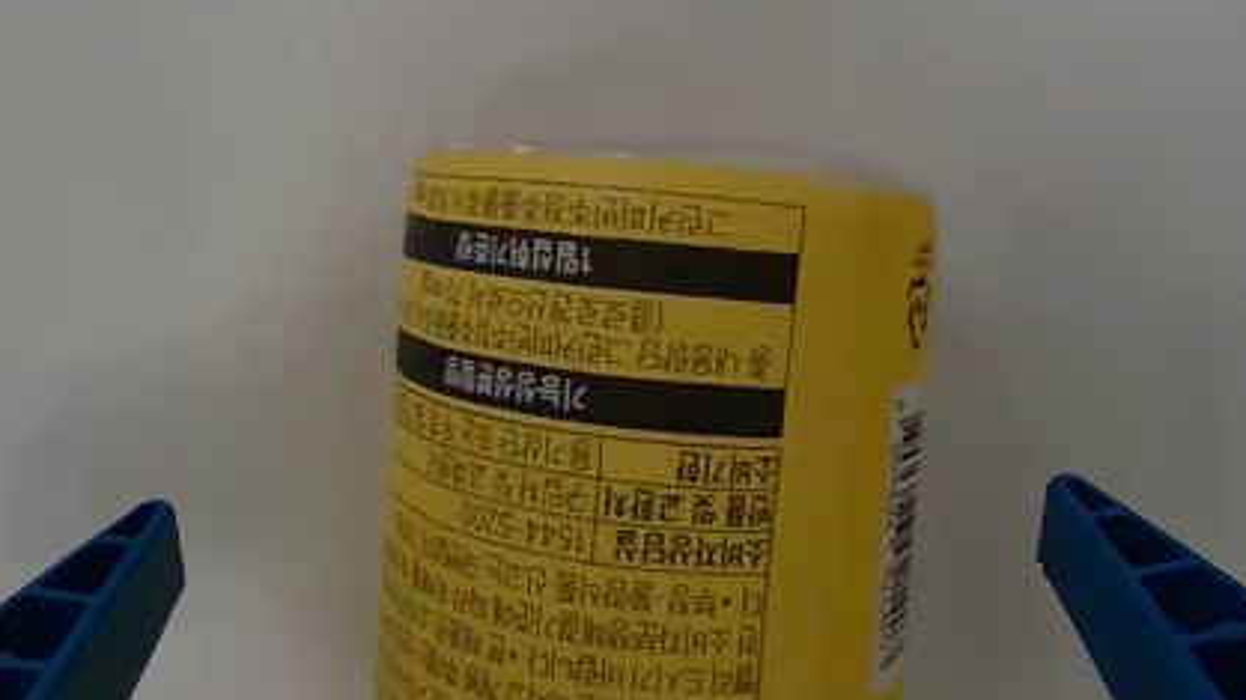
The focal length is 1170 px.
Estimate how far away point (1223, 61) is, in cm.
19.2
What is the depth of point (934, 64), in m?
0.185
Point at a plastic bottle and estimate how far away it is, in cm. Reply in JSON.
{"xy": [651, 659], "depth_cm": 11.3}
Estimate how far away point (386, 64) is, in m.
0.173
